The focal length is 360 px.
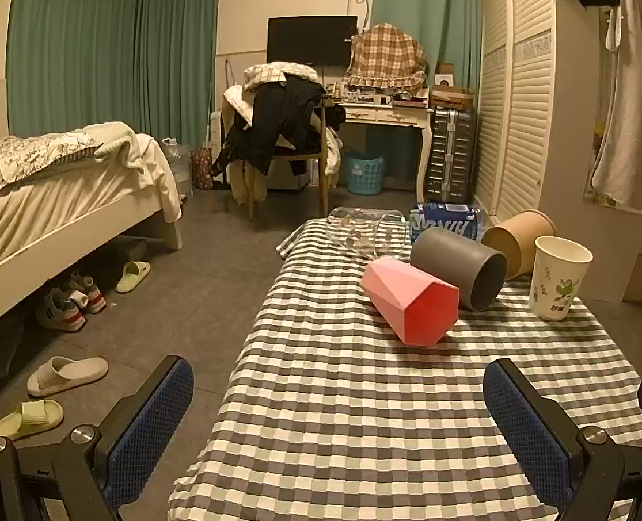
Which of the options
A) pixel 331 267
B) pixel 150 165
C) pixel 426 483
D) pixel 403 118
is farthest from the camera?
pixel 403 118

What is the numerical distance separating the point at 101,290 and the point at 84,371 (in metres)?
0.556

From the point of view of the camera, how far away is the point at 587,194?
3.623ft

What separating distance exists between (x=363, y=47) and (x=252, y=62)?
0.980 m

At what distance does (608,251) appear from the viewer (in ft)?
3.823

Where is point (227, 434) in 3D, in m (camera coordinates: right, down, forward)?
(-0.067, 0.122, 0.222)

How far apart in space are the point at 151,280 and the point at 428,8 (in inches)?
104.74

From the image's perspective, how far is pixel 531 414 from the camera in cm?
7.4

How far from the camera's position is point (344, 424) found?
9.20 inches

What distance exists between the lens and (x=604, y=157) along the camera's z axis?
1.007 meters

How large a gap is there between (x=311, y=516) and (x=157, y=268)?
5.117ft

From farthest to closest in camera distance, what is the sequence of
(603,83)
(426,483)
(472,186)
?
(472,186) > (603,83) > (426,483)

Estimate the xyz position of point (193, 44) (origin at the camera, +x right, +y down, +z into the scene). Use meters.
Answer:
(-1.219, -2.021, 2.731)

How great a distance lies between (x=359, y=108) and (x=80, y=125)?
237.4cm

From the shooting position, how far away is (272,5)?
2408 mm

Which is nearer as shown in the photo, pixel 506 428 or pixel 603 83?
pixel 506 428

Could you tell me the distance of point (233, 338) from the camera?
3.654ft

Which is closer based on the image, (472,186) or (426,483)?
(426,483)

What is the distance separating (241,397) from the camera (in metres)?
0.256

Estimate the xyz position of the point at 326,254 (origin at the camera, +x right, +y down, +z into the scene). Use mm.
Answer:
(8, -8, 484)

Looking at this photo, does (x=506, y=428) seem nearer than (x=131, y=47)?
Yes

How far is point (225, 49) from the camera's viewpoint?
105.53 inches

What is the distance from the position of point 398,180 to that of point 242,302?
71.16 inches
